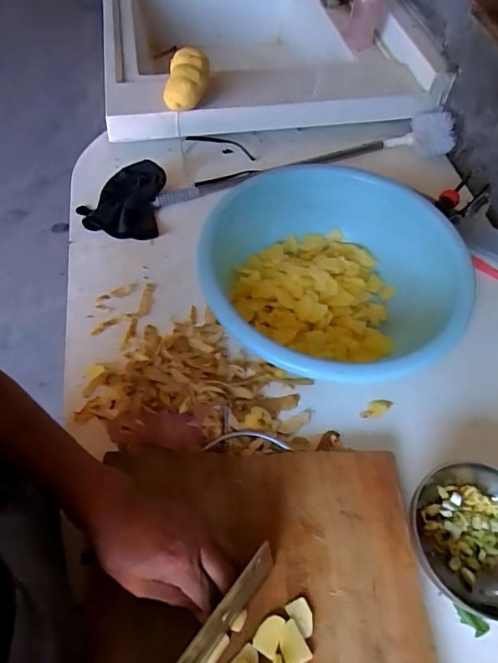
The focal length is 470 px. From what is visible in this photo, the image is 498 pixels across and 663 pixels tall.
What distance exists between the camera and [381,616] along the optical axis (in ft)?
1.552

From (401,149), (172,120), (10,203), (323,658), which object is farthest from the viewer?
(10,203)

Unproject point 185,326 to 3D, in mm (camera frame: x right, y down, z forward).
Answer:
(-91, -8, 654)

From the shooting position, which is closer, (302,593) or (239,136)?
(302,593)

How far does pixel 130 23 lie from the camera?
1.026m

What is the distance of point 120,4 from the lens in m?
1.067

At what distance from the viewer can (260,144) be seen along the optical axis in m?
0.876

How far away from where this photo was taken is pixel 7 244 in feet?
5.965

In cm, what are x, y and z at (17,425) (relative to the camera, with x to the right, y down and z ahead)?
(-21.4, 8.6, 42.5)

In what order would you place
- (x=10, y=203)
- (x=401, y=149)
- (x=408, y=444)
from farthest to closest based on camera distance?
1. (x=10, y=203)
2. (x=401, y=149)
3. (x=408, y=444)

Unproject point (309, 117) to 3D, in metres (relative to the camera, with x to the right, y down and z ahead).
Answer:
(0.109, -0.393, 0.849)

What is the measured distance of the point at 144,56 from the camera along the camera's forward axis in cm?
127.4

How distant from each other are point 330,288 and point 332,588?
0.359m

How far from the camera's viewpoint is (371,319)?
0.671 meters

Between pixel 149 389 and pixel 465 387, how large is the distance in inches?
16.18

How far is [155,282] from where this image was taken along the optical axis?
692 mm

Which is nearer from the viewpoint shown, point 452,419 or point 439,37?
point 452,419

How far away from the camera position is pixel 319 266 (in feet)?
2.186

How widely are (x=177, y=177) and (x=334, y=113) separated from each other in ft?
1.034

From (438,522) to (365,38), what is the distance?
972 millimetres

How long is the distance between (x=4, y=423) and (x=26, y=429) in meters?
0.020

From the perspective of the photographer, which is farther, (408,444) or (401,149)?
(401,149)

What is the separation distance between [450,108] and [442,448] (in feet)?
2.002
